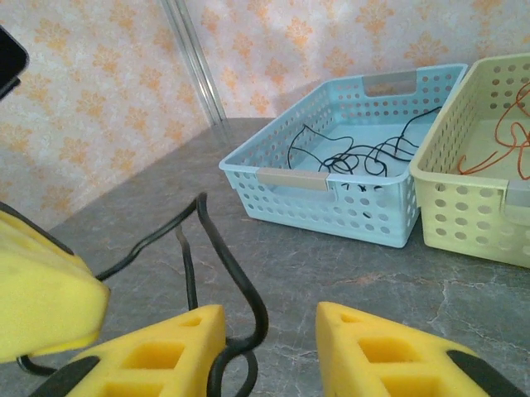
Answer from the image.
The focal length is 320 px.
**Find: distance between gripper tips and the pale blue perforated plastic basket at (x=361, y=206). Reply in plain English.**
Right now, the pale blue perforated plastic basket at (x=361, y=206) is 21.2 centimetres from the gripper tips.

**By how much, and which way, is the yellow-green basket at (x=475, y=214) off to the side of the gripper? Reply in plain English.**
Measured sideways from the fingers, the position of the yellow-green basket at (x=475, y=214) is 15.2 centimetres to the right.

**Tell me whether the jaws would still fall short of the yellow-green basket at (x=475, y=214) once pushed 8 centimetres along their axis. (yes/no)**
Yes.

